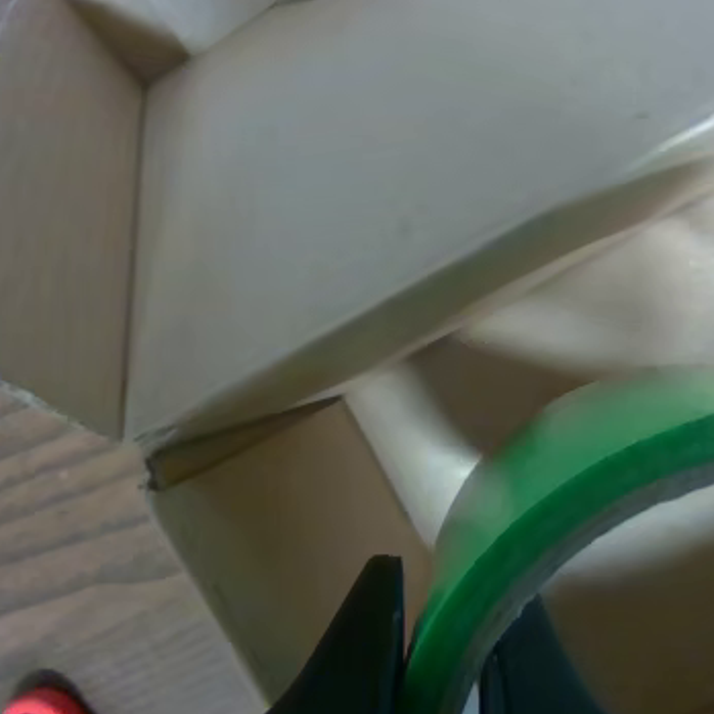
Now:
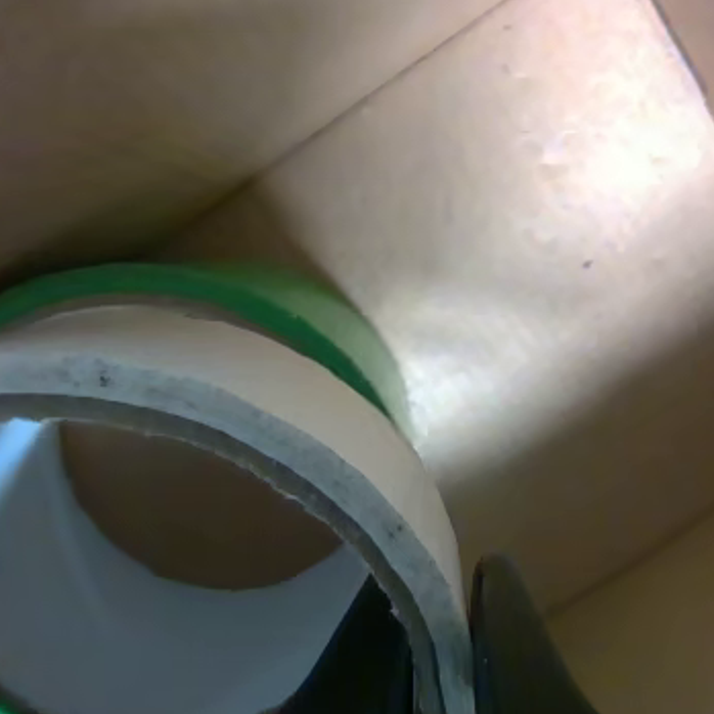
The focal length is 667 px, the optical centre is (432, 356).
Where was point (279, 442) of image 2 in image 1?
moved
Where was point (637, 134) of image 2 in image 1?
out of view
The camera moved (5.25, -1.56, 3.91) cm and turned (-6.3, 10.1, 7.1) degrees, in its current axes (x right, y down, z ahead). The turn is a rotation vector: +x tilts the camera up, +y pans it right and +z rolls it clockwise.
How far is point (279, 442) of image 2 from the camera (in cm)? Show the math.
Match in image 1: it moved, so can't triangulate
Depth ≈ 6.7 cm
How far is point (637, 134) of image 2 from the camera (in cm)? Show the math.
Match in image 1: out of view, so can't triangulate
Depth ≈ 15.9 cm
